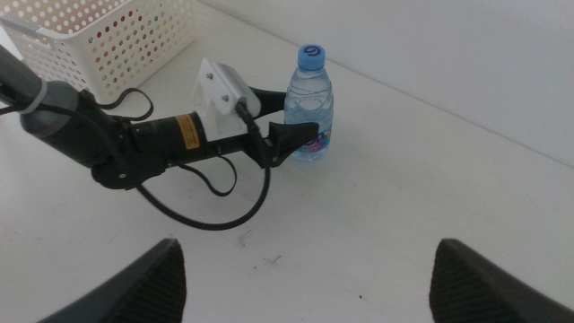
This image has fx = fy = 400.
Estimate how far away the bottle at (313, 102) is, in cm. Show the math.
Real size ≈ 6.0 cm
Edge pixels: (284, 102), (333, 102)
Apparent size = 333 − 284 = 49 px
Depth = focal length × real size / apparent size = 400 × 6.0 / 49 = 49.0 cm
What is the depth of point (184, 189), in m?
0.532
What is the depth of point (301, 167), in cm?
56.1
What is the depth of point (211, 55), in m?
0.728
